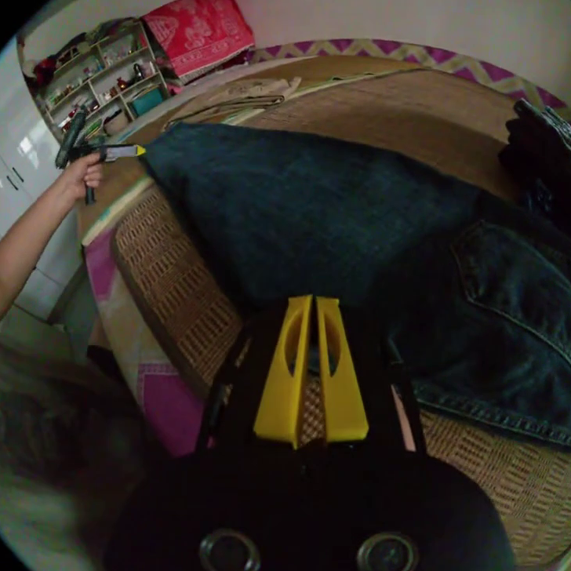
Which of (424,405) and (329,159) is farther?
(329,159)

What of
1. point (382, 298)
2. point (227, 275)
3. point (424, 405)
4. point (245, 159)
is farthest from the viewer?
point (245, 159)

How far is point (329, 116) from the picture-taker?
1.518ft

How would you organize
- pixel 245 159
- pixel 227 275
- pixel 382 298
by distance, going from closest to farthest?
pixel 382 298
pixel 227 275
pixel 245 159

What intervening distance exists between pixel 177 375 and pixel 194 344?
44mm

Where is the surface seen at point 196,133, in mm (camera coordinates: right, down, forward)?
(-269, -440, 545)

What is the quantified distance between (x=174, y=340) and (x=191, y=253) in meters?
0.130

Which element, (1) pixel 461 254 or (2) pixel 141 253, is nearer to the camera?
(1) pixel 461 254

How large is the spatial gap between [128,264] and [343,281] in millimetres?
370

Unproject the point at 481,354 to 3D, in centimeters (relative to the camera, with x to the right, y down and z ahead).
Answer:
(16.3, 5.6, 13.4)

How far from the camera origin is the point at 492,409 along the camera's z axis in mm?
114

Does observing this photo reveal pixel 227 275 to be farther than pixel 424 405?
Yes

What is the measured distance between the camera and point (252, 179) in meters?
0.352

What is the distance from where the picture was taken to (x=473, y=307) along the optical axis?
15.2 centimetres

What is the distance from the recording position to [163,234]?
361 millimetres

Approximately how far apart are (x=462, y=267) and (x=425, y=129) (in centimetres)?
43.2

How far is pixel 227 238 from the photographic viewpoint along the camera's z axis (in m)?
0.301

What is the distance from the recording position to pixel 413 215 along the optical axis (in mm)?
245

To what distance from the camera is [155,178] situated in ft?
1.544

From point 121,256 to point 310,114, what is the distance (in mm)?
545

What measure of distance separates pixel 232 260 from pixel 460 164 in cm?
44.0

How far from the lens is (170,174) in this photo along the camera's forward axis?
1.472 feet

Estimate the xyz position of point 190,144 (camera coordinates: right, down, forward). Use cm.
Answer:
(-26.4, -37.7, 51.0)
